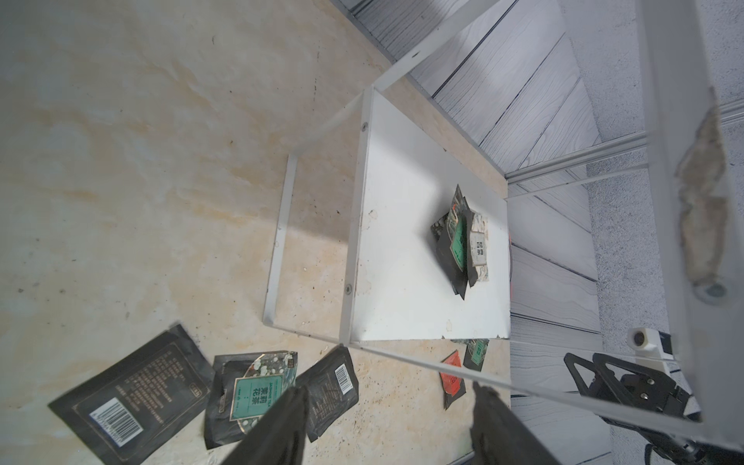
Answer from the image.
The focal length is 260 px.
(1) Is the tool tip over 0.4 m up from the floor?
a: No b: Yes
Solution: a: No
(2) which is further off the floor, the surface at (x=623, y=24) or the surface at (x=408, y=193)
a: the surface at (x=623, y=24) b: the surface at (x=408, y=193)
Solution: a: the surface at (x=623, y=24)
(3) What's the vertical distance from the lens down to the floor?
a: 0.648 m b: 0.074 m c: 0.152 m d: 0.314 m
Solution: d: 0.314 m
